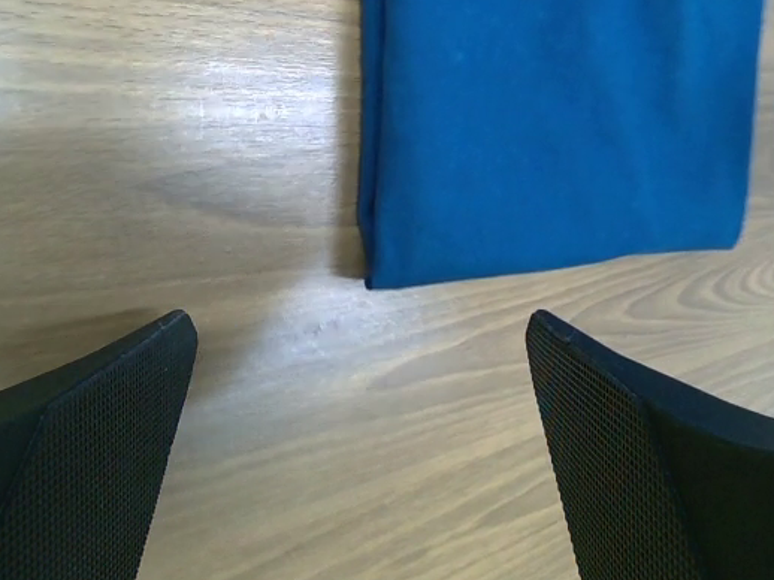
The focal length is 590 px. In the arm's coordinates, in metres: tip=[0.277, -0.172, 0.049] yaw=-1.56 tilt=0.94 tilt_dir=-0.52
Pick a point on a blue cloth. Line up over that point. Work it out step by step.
Blue cloth: at (562, 33)
Going straight down, the gripper lands at: (298, 304)
Error right in the image ≈ 0.097 m
Error up in the image ≈ 0.089 m
Image right, in the arm's axes = (cos(yaw), sin(yaw)) = (cos(-1.56), sin(-1.56)) = (0.011, -1.000)
Image up, in the arm's axes = (-sin(yaw), cos(yaw)) = (1.000, 0.011)
Move = error right × image right + error up × image up = 0.097 × (0.011, -1.000) + 0.089 × (1.000, 0.011) = (0.090, -0.096) m
Target = tip + move = (0.277, -0.172) + (0.090, -0.096) = (0.367, -0.268) m
Length of the move = √(0.090² + (-0.096)²) = 0.132 m
Lined up already (within 0.02 m)? 0.132 ≥ 0.02, so no
